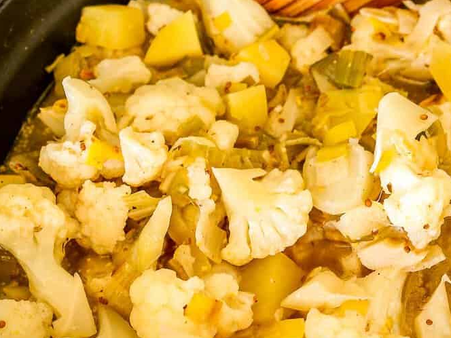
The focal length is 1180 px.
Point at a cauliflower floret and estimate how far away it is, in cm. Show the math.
Pixel: (39, 250)
Edge pixels: (3, 187), (87, 335)
Apparent size = sqrt((87 - 3)^2 + (335 - 187)^2) = 170 px
Actual size ≈ 5.9 cm
Depth = focal length * actual size / apparent size = 1180 * 5.9 / 170 = 41.0 cm
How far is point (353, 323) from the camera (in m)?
0.41
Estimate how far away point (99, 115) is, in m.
0.44
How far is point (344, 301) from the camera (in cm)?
41.3
